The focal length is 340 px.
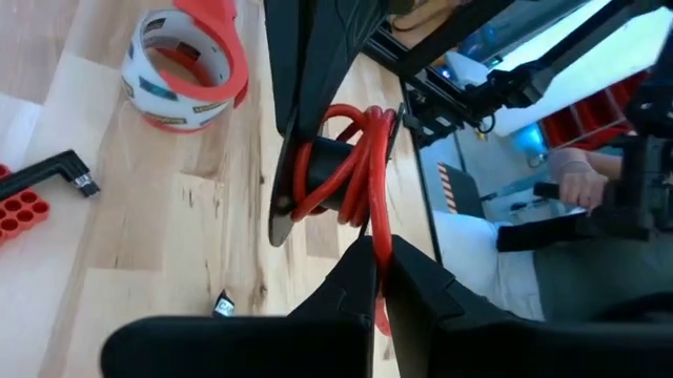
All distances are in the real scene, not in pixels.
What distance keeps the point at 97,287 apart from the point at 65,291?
0.62 inches

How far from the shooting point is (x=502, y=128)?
3.53 m

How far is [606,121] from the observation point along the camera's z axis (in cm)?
323.0

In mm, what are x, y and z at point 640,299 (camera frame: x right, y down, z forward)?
(549, 196, 615)

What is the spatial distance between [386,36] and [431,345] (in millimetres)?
627

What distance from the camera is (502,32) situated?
7.290 feet

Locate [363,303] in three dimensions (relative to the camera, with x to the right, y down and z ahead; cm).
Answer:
(0.4, 2.0, 6.2)

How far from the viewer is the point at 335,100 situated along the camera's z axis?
46.4cm

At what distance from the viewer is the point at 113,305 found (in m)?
0.22

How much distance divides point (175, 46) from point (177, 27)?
0.03 meters

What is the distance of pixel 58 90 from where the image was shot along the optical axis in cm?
24.1

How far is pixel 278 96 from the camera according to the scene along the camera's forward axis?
0.11 m

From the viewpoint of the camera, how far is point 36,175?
0.657ft

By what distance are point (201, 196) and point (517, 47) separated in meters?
2.65

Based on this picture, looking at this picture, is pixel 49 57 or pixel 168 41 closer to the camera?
pixel 49 57

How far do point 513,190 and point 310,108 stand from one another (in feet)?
9.77

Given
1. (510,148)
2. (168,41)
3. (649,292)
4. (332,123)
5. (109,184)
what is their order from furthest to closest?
1. (510,148)
2. (649,292)
3. (332,123)
4. (168,41)
5. (109,184)

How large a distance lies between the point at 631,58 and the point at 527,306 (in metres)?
3.23

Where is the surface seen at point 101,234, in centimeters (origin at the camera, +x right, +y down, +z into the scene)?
(-16.0, 2.8, 22.6)

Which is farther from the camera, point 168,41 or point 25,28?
point 168,41

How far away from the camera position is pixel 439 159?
2.34 meters

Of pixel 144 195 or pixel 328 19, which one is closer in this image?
pixel 328 19

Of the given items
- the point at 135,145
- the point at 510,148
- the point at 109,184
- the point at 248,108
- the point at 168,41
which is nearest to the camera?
the point at 109,184
